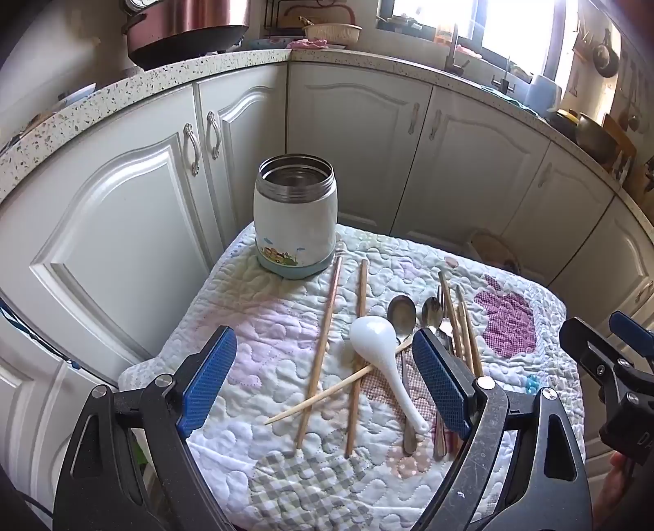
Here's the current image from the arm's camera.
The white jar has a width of 9.3cm.
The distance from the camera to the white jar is 23.7cm.
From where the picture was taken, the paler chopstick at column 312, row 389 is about 22.5cm away.
